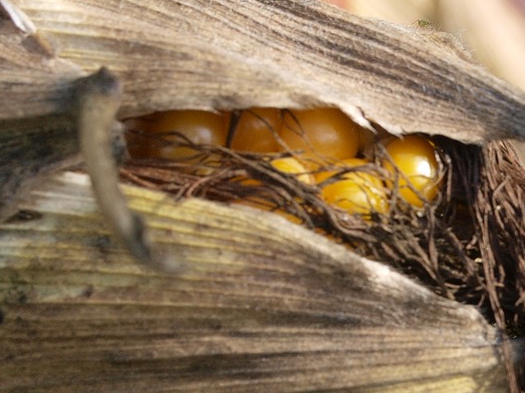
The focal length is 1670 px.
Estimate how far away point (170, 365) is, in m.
0.165
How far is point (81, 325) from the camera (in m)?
0.165
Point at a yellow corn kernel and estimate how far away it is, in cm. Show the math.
Position in the image: (176, 134)
Opposite edges: (127, 141), (229, 126)
Size in pixels = sqrt((229 - 127)^2 + (141 - 126)^2) = 103 px
True size: about 1.0 cm
Depth = focal length * true size / size in pixels = 1670 * 1.0 / 103 = 16.2 cm
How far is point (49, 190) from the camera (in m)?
0.165
